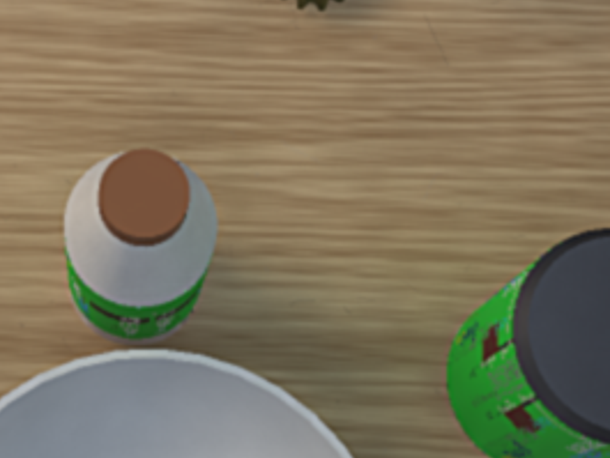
What depth does the camera see the surface at x=215, y=422 at? Use centimeters. Just the number.
58.8
I want to know how far the can @ x=592, y=355 is from the camera. Use centimeters. Just the number.
52.7
Please tell me the depth of the surface at x=477, y=314 as seen from the camera. Use centimeters. Just the number.
60.3
